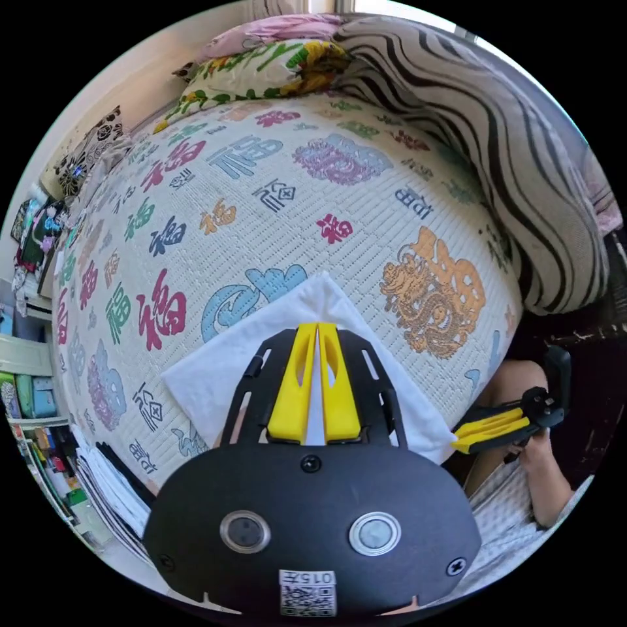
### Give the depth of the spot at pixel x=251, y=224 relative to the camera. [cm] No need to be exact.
25 centimeters.

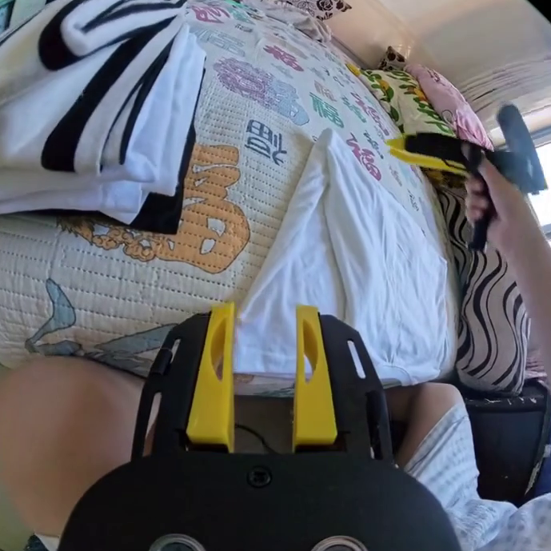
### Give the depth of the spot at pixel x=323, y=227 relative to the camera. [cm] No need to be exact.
32 centimeters.

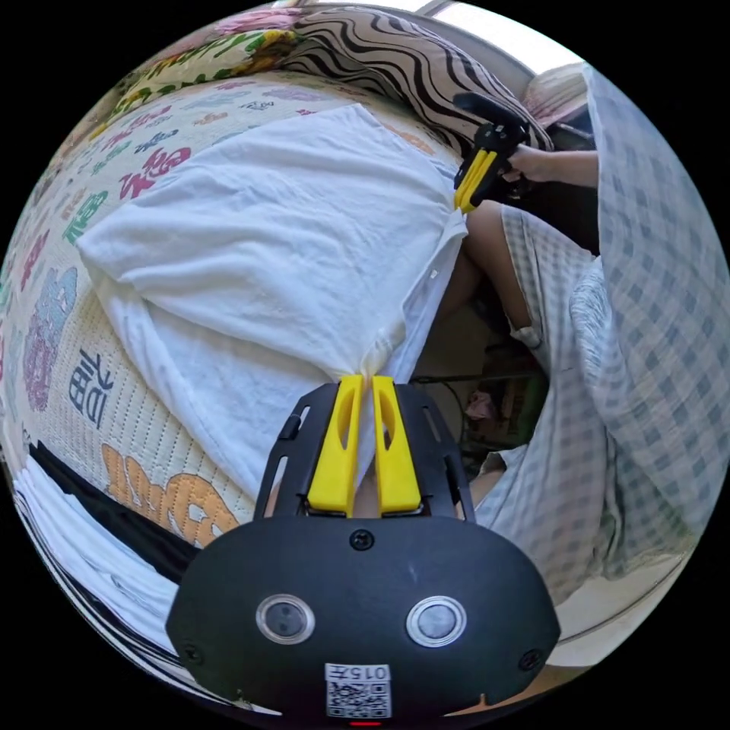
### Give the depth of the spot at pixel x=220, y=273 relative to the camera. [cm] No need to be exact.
12 centimeters.

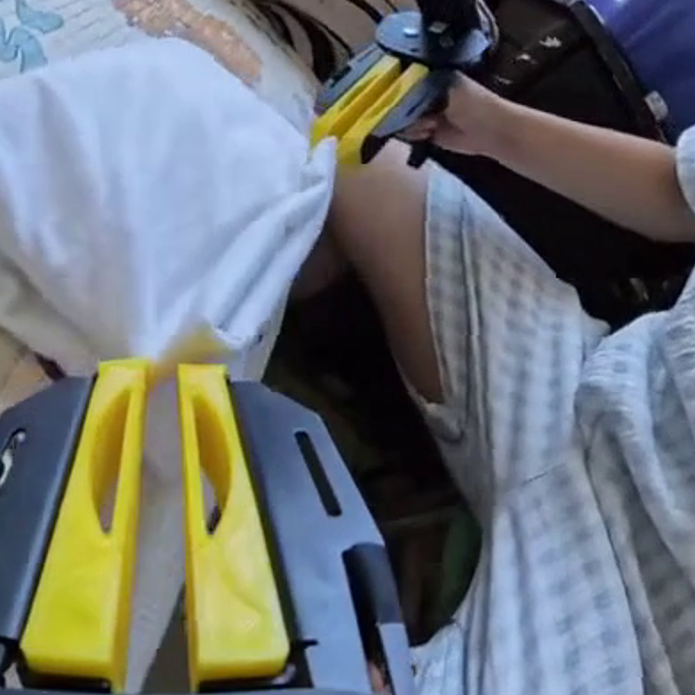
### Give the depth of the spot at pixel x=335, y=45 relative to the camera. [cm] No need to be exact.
70 centimeters.

